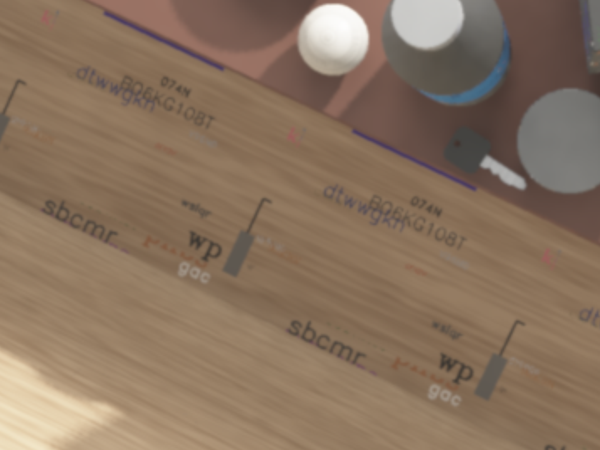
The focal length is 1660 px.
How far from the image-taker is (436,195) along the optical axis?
1.730 metres

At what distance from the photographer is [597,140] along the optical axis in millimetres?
910

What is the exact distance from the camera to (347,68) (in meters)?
0.935

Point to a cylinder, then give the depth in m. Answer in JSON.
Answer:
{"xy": [570, 141], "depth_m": 0.913}

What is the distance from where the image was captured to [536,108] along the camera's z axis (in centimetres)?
91.5

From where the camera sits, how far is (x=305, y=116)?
68.89 inches

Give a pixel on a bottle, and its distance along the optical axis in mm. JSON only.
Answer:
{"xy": [447, 39], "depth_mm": 722}

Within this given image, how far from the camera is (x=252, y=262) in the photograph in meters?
1.763

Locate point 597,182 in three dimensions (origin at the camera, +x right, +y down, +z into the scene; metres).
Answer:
(0.164, -0.024, 0.911)

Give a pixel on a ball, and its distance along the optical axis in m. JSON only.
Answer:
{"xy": [333, 39], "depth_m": 0.923}

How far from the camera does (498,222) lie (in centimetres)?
172.0

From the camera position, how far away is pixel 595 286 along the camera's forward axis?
1706mm
